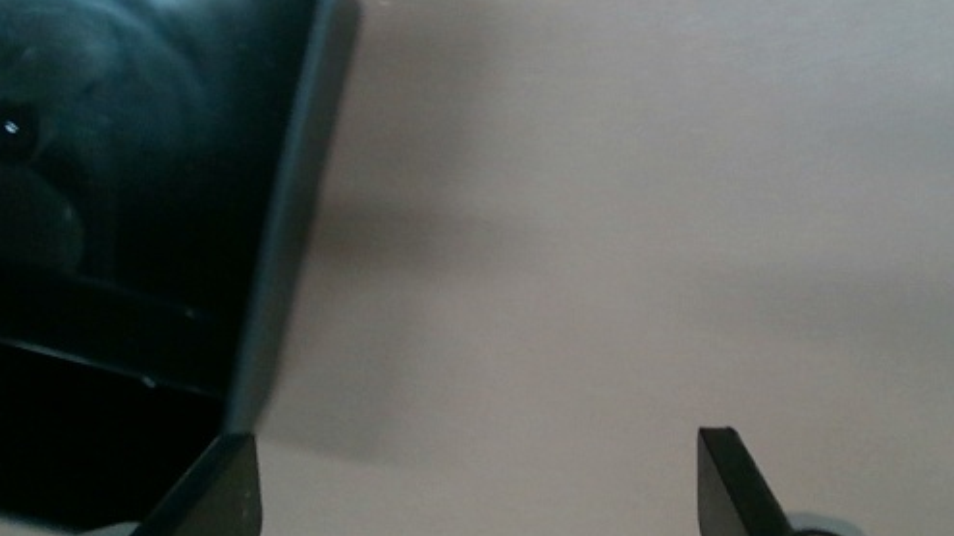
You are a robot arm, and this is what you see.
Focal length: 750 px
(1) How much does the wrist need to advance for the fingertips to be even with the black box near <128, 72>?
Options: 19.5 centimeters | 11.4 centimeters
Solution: 19.5 centimeters
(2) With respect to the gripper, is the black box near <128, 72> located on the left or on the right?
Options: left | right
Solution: left
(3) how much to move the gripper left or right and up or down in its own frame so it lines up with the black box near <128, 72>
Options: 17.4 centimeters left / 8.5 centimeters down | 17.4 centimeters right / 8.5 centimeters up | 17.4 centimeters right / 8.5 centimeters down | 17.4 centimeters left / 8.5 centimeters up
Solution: 17.4 centimeters left / 8.5 centimeters up
